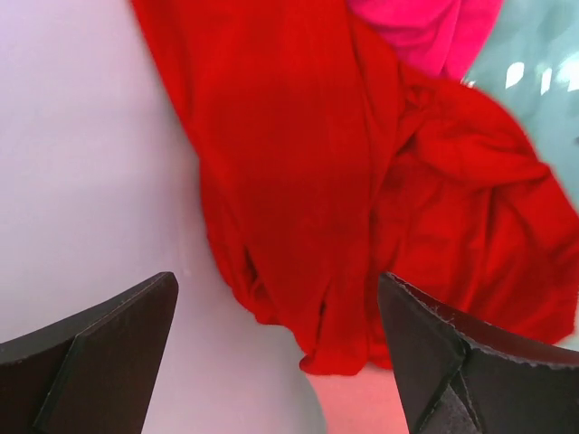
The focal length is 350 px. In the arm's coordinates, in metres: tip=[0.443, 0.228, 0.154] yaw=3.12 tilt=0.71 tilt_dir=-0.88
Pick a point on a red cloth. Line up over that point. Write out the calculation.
Red cloth: pixel (353, 166)
Where the gripper would land: (324, 239)
Error right in the picture ≈ 0.010 m
Error up in the picture ≈ 0.038 m
Picture right, in the arm's axes = (cos(yaw), sin(yaw)) = (cos(3.12), sin(3.12)) = (-1.000, 0.022)
Picture up, in the arm's axes = (-sin(yaw), cos(yaw)) = (-0.022, -1.000)
Move = error right × picture right + error up × picture up = 0.010 × (-1.000, 0.022) + 0.038 × (-0.022, -1.000) = (-0.011, -0.038) m
Goal = tip + move = (0.443, 0.228) + (-0.011, -0.038) = (0.432, 0.190) m
Distance to move = √((-0.011)² + (-0.038)²) = 0.040 m
Lined up before moving (within 0.02 m)? 0.040 ≥ 0.02, so no
